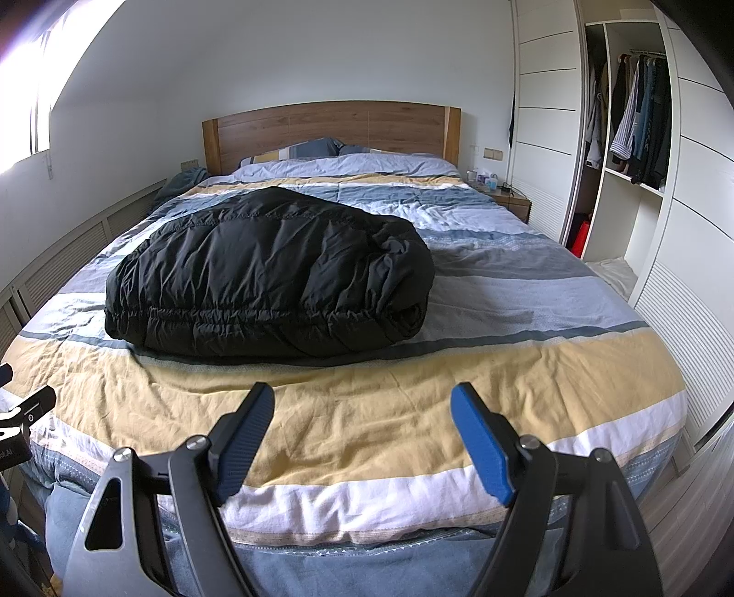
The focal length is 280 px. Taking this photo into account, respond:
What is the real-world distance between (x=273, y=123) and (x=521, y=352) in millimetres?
2044

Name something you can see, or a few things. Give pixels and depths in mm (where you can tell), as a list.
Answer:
- jacket [271,271]: 340 mm
- striped duvet [367,368]: 375 mm
- wooden headboard [330,129]: 1669 mm
- open wardrobe [633,115]
- small bedside table [509,195]: 1686 mm

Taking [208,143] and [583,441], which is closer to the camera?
[583,441]

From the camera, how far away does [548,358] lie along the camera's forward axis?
37.3 centimetres

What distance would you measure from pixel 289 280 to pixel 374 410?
0.190 metres

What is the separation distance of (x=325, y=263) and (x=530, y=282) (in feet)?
1.506

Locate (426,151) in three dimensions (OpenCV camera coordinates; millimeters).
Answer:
(465, -1136, 1773)

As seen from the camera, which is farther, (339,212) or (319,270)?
(339,212)

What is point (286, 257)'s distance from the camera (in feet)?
1.155

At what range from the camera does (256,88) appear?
4.791ft

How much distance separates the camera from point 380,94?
5.153ft

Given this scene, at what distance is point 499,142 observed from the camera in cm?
176.8

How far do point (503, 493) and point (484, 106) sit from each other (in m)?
2.395

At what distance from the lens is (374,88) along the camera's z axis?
1542 millimetres

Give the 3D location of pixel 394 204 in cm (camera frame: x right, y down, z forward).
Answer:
(12.3, -39.5, 100.6)

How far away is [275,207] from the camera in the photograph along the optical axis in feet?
1.439

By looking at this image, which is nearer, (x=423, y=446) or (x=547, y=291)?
(x=423, y=446)

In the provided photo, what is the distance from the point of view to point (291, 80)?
146.1 cm
